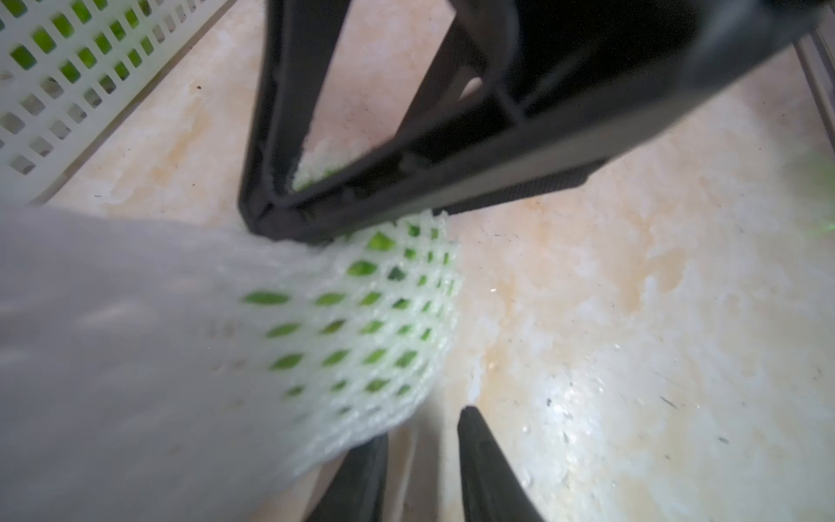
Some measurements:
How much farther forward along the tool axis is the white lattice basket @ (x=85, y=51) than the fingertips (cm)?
10.0
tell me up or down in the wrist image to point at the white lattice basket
up
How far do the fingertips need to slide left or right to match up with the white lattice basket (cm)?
left: 15.7
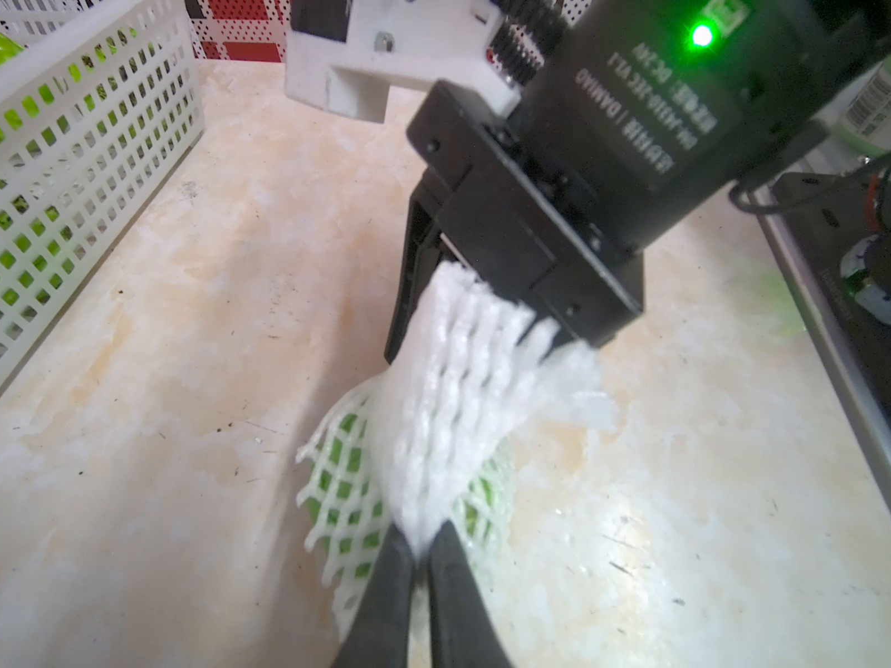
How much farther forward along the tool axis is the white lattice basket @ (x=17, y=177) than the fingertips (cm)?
12.2
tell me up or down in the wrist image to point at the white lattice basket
up
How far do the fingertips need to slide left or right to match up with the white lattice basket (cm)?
left: 18.5
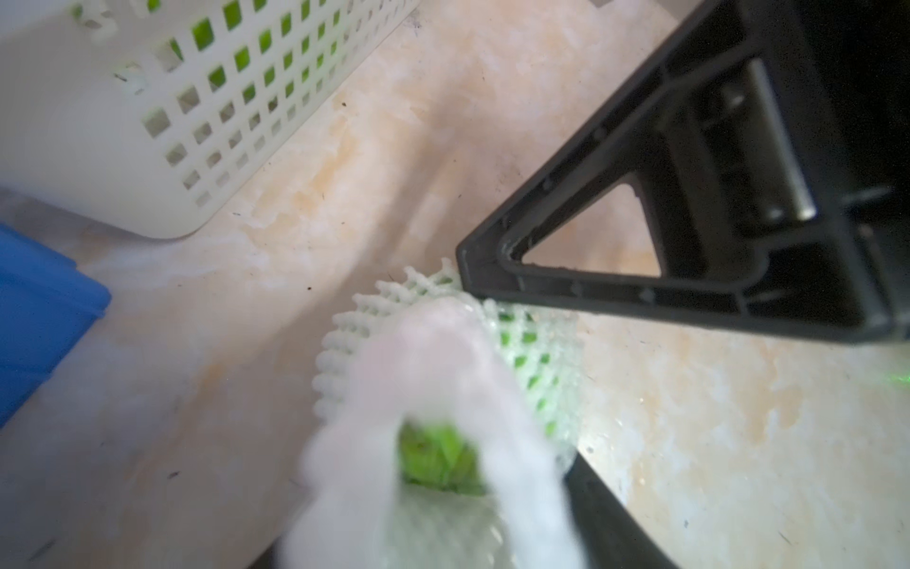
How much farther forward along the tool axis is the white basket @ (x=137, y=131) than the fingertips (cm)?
2.8
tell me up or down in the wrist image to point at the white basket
up
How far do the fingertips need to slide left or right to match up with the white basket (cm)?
left: 8.4
